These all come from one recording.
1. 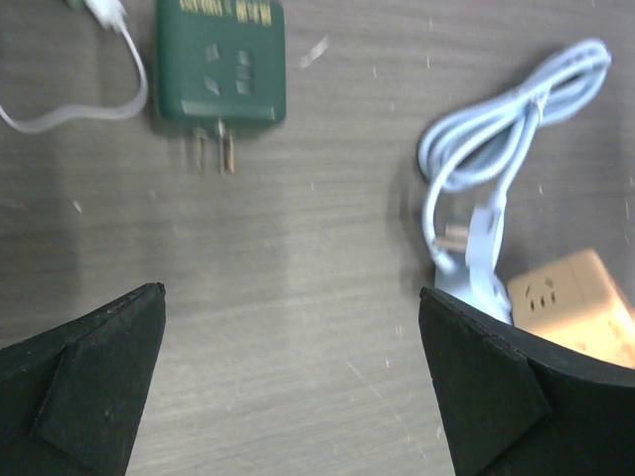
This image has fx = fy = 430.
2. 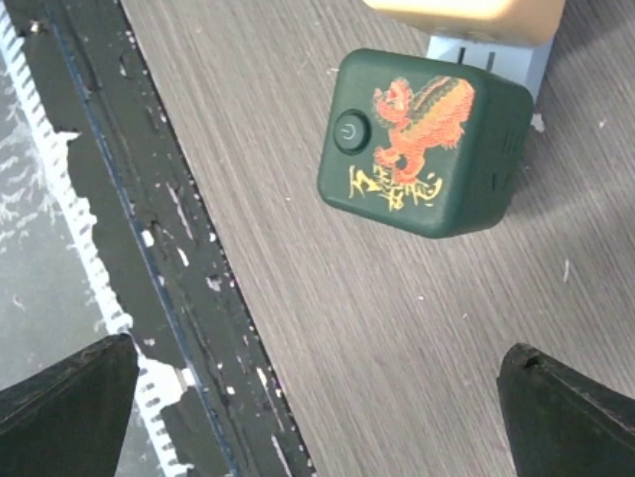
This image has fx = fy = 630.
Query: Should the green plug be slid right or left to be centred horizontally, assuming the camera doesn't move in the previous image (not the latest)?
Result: right
